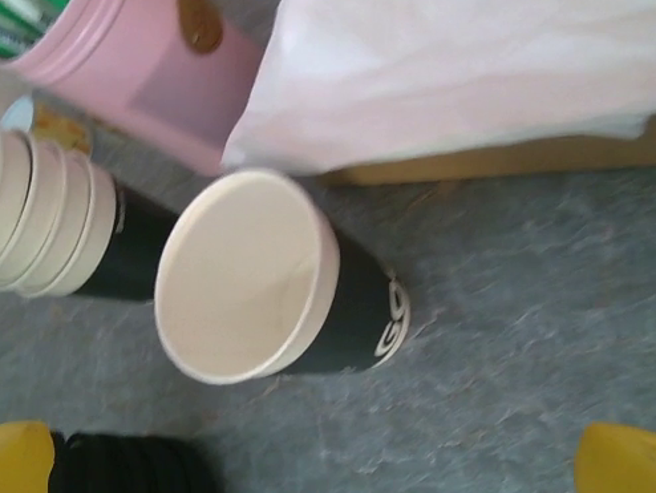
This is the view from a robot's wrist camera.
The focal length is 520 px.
range to the surface at 166,440 (millimeters) = 312
viewer distance to the surface at 28,79 (millimeters) = 287
farther from camera (the surface at 610,477 vs the surface at 248,312) = surface at 248,312
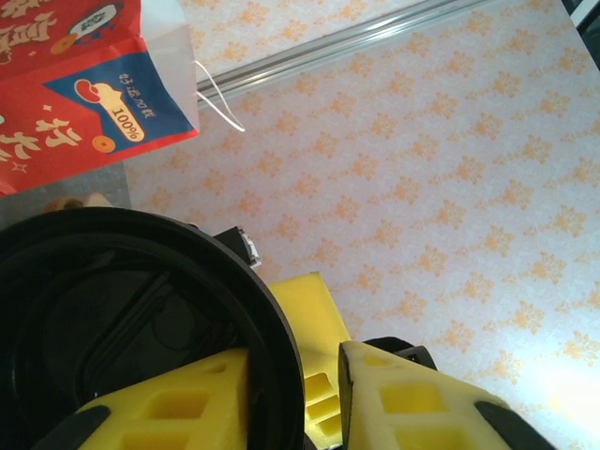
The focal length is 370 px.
range to the surface at 580,389 (millimeters) = 630
viewer distance to the surface at 314,111 (millimeters) = 771
farther from camera (the surface at 89,100 vs the surface at 212,230) = surface at 212,230
